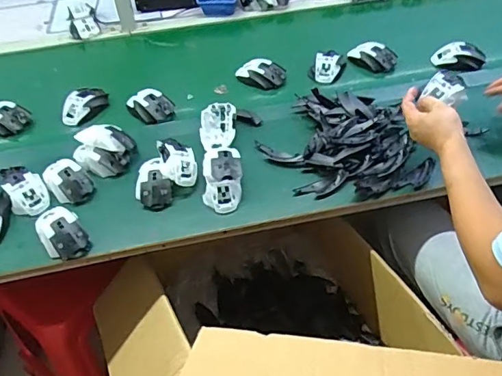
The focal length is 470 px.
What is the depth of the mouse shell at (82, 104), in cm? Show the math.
Edges: (61, 119), (108, 94)
True span ≈ 11.4 cm
Span in the image = √((108 - 61)² + (119 - 94)²) = 53 px
Depth = focal length · true span / span in the image = 470 · 11.4 / 53 = 101.1 cm
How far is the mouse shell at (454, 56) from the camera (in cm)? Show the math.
Edges: (430, 57), (486, 57)
True span ≈ 12.9 cm
Span in the image = 486 - 430 = 56 px
Depth = focal length · true span / span in the image = 470 · 12.9 / 56 = 108.3 cm
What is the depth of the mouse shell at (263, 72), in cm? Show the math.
Edges: (237, 69), (285, 83)
True span ≈ 11.3 cm
Span in the image = √((285 - 237)² + (83 - 69)²) = 50 px
Depth = focal length · true span / span in the image = 470 · 11.3 / 50 = 106.2 cm
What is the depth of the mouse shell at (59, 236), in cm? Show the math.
Edges: (49, 209), (77, 258)
True span ≈ 9.3 cm
Span in the image = √((77 - 49)² + (258 - 209)²) = 56 px
Depth = focal length · true span / span in the image = 470 · 9.3 / 56 = 78.1 cm
